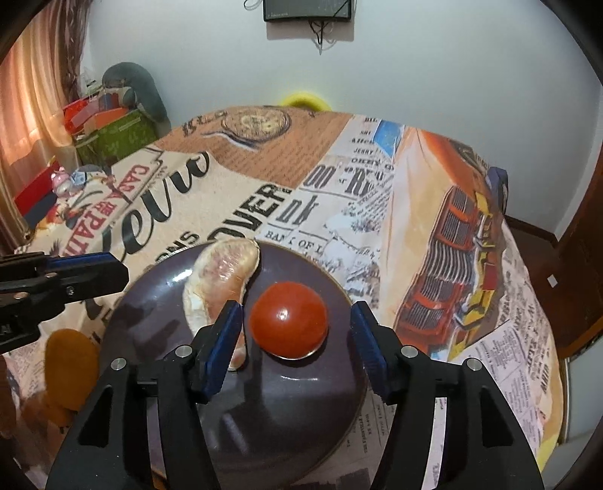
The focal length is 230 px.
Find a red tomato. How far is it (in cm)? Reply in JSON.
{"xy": [287, 319], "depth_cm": 12.2}
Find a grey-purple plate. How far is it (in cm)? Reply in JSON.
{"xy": [277, 419], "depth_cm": 11.6}
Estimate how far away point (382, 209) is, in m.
0.25
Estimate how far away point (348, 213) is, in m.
0.25
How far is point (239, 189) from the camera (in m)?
0.29
